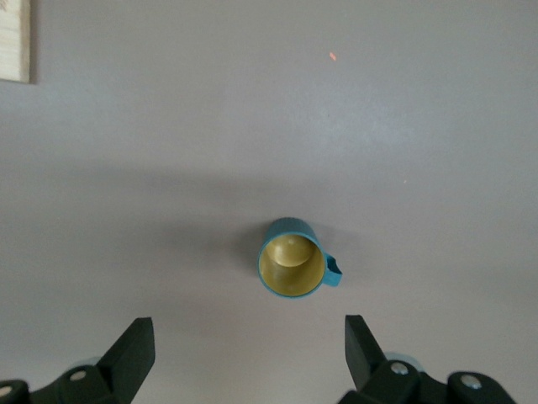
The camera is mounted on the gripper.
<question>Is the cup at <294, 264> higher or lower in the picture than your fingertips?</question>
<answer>Higher.</answer>
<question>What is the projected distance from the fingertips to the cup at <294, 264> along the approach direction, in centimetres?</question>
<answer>30.5 centimetres.</answer>
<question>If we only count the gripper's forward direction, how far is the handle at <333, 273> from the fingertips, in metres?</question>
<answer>0.230 metres.</answer>
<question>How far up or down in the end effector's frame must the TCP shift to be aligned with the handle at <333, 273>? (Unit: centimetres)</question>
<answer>Down 5.4 centimetres.</answer>
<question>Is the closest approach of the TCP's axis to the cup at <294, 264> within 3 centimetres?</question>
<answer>No.</answer>
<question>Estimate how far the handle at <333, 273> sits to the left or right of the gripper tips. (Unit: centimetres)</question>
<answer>Right 8.9 centimetres.</answer>
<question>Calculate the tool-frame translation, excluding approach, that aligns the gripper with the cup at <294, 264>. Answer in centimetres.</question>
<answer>Right 4.8 centimetres, then down 6.5 centimetres.</answer>
